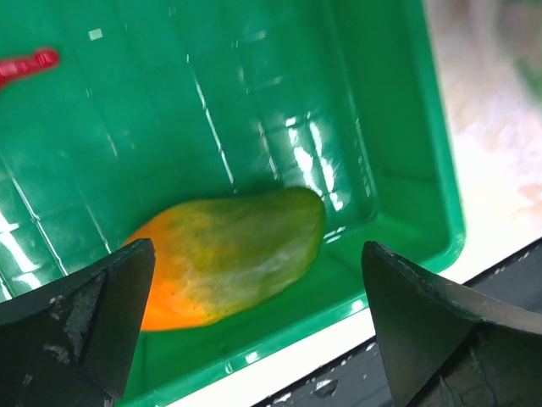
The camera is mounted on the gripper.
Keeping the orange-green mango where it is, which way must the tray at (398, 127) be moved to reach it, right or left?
left
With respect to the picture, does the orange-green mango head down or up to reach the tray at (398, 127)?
up
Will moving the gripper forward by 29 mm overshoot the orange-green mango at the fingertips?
yes
